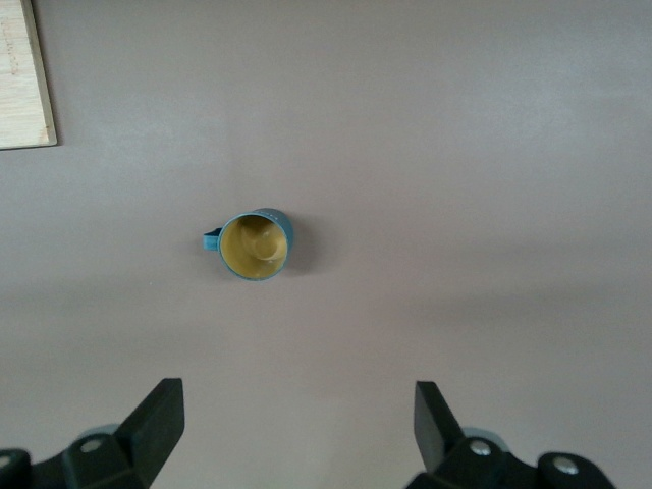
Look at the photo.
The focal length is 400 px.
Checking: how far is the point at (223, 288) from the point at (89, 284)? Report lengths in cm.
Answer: Approximately 19.9 centimeters
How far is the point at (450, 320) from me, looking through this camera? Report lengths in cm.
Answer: Approximately 57.0 centimeters
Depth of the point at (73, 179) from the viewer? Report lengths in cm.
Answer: Approximately 54.7 centimeters
